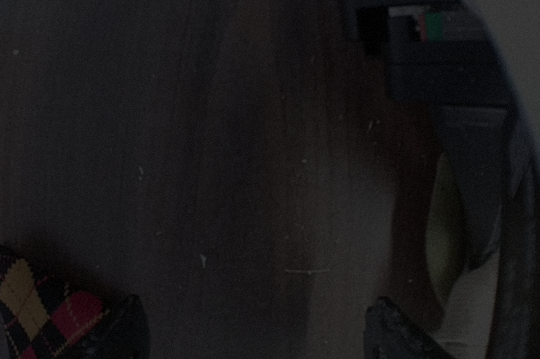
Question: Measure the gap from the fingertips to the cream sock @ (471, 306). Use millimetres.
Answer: approx 73 millimetres

